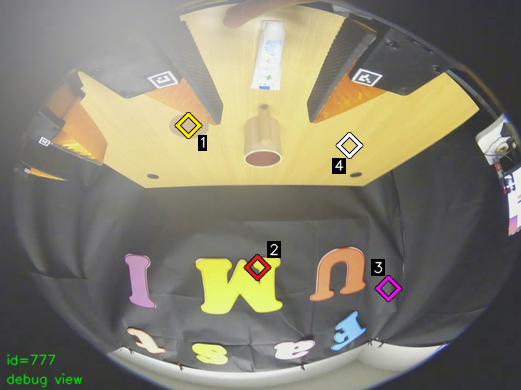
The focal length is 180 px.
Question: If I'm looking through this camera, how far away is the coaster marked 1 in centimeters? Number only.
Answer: 30.6

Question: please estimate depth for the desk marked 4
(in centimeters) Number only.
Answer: 38.9

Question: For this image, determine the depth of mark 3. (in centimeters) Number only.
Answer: 57.8

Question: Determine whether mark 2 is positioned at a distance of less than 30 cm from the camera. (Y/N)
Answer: N

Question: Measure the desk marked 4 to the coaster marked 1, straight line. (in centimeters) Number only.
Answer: 38.5

